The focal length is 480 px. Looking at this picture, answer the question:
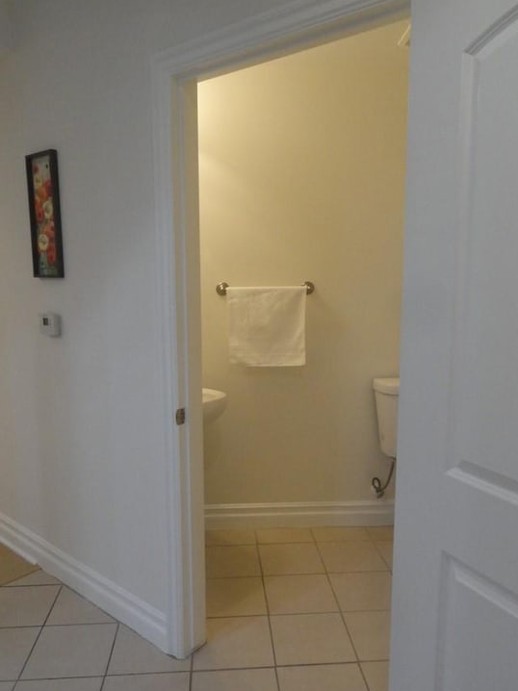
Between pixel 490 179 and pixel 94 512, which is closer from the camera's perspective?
pixel 490 179

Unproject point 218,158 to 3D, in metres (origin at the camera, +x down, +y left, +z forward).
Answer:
(-0.91, 0.20, 2.33)

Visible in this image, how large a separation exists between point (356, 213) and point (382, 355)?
721mm

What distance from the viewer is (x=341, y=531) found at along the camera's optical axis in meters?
2.53

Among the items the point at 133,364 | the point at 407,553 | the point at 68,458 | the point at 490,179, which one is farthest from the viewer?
the point at 68,458

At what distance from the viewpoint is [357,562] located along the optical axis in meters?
2.26

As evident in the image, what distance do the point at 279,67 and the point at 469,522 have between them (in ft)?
6.99

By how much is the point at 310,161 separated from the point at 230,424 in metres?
1.37

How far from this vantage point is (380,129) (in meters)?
2.33

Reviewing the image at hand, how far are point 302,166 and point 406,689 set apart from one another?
2.05 m

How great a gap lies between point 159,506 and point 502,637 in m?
1.10

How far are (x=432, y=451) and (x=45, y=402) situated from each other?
1653 millimetres

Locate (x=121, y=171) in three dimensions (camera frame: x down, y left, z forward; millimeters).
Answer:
(-577, 456, 1591)

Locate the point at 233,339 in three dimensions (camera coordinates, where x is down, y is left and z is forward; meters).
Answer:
(-0.03, 0.12, 2.34)

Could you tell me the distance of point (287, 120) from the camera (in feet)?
7.56

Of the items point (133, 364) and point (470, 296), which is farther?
point (133, 364)

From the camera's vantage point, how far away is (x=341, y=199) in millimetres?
2362

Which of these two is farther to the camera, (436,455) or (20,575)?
(20,575)

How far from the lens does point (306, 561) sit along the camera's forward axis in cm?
227

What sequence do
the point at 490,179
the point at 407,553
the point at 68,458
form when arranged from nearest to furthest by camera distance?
the point at 490,179
the point at 407,553
the point at 68,458

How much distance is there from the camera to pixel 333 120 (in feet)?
7.58

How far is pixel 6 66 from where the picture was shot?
198 cm

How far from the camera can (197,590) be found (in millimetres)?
1700
